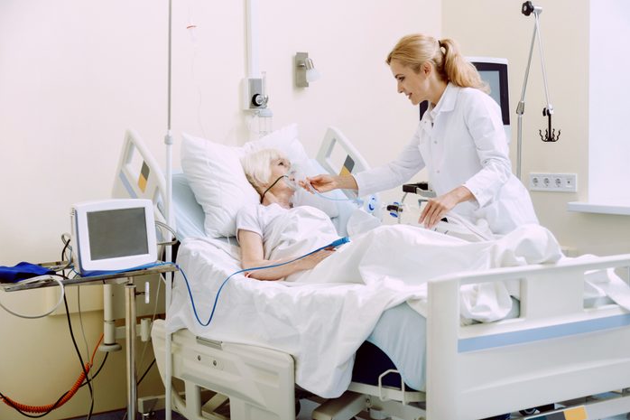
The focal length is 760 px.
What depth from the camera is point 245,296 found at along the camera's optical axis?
2383 mm

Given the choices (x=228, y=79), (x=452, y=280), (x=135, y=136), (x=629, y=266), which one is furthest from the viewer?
(x=228, y=79)

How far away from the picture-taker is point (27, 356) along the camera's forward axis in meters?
3.10

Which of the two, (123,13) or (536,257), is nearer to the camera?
(536,257)

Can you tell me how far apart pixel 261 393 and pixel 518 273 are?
86 centimetres

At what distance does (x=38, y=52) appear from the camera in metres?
3.06

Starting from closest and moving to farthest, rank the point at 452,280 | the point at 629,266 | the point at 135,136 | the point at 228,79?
the point at 452,280, the point at 629,266, the point at 135,136, the point at 228,79

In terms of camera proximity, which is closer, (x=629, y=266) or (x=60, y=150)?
(x=629, y=266)

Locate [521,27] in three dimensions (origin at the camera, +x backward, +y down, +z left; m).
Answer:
(-3.93, -0.94, -1.07)

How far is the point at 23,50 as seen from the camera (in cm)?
303

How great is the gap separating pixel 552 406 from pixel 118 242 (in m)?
1.45

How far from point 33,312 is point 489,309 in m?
2.00

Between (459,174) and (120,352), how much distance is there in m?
1.66

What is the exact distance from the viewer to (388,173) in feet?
10.1

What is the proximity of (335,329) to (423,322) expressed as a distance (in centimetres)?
28

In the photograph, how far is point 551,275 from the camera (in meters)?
2.00

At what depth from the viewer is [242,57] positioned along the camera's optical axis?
3600 millimetres

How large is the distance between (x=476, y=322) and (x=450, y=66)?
3.74 ft

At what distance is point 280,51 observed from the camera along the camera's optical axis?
12.2ft

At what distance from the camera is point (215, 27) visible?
3.50 m

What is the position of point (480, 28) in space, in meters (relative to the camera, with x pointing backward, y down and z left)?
(-4.16, -0.99, -0.91)

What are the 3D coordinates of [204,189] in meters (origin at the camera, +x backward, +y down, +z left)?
(-2.92, -0.08, 0.42)

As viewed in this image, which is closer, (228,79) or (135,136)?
(135,136)
